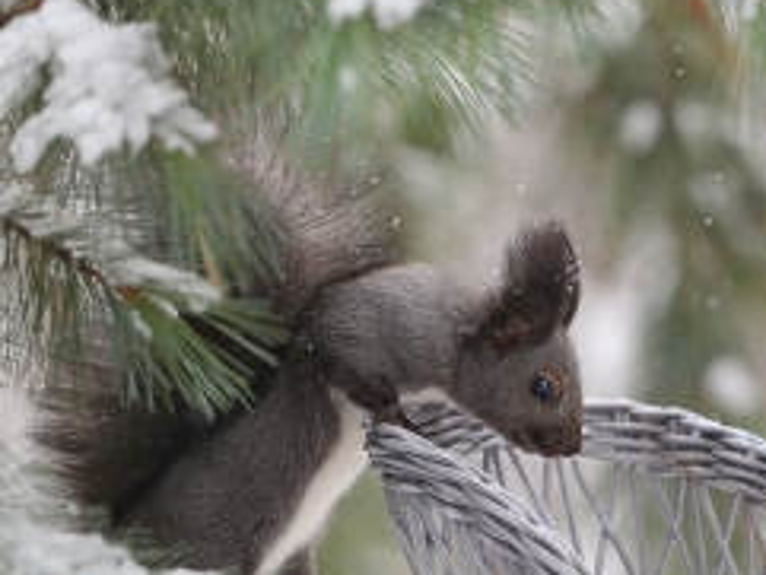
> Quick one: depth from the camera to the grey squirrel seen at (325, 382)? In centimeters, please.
129.1 cm
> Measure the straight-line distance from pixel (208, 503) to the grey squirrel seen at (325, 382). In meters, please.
0.087 m
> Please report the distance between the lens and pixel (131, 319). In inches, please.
40.2 in
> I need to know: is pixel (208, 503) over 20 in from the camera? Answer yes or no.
Yes
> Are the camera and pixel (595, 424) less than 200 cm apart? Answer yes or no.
Yes
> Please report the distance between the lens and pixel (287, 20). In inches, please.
38.0 in
